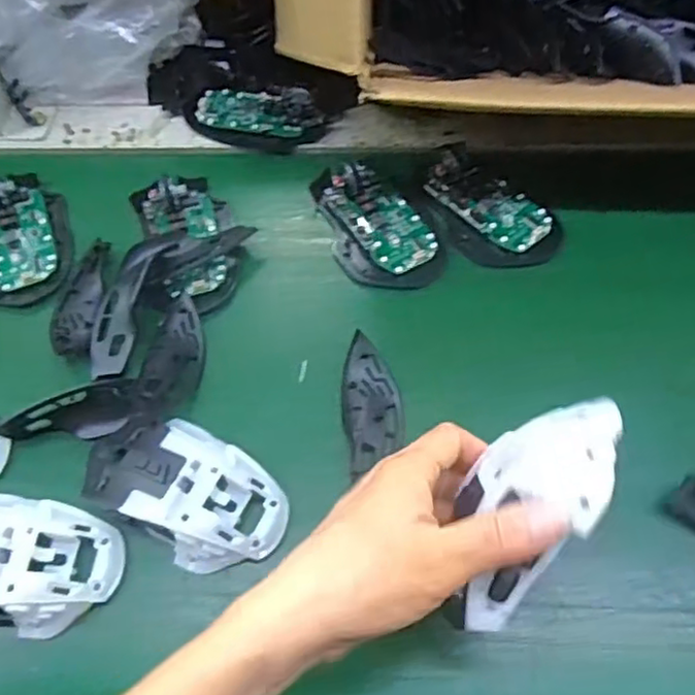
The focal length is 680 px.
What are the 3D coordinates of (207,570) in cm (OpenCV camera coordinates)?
(-7.5, 12.0, 36.3)

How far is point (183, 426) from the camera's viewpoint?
383mm

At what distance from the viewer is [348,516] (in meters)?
0.276

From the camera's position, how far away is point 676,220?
0.466 m

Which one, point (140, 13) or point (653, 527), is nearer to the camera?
point (653, 527)

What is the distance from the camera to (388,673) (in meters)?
0.349

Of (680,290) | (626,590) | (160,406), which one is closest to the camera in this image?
(626,590)

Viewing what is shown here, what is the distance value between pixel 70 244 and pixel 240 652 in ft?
1.110

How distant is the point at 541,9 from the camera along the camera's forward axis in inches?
17.46

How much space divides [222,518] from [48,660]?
0.372 ft

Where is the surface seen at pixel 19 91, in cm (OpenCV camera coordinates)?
(-26.5, -20.7, 54.7)

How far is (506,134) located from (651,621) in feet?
1.170

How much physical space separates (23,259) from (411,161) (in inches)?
11.26

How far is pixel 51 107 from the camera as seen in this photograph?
55.4cm

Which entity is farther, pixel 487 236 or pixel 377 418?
pixel 487 236

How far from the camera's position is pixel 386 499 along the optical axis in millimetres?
276

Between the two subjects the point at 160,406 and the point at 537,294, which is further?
the point at 537,294

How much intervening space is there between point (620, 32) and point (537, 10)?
2.11 inches

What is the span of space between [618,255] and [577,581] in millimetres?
219

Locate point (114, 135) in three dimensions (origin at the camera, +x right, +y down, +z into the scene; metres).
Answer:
(-0.185, -0.169, 0.539)

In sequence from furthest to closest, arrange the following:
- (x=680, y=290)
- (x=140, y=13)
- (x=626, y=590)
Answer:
(x=140, y=13), (x=680, y=290), (x=626, y=590)

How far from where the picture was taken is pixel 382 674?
13.72 inches

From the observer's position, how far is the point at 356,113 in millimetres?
540
